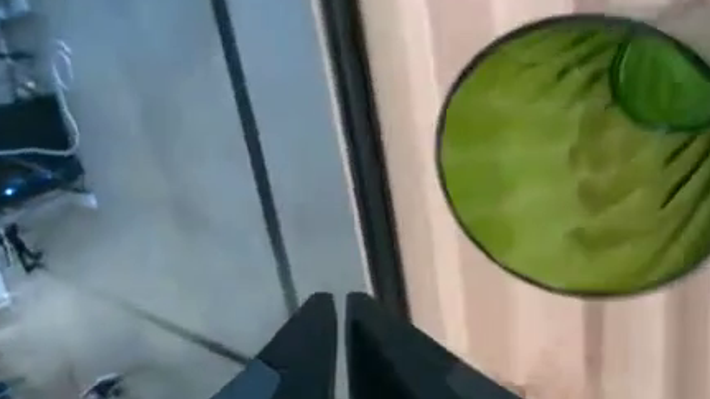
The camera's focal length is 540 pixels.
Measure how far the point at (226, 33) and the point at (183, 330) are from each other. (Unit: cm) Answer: Somewhere around 153.3 centimetres.
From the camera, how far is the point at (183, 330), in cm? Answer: About 255.1 centimetres from the camera.
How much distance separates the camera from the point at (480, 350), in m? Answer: About 0.431 metres from the camera.
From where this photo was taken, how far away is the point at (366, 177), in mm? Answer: The point at (366, 177) sits about 432 millimetres away.
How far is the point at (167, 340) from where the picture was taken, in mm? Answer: 2678 millimetres or so.
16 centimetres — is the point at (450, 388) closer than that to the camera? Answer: yep
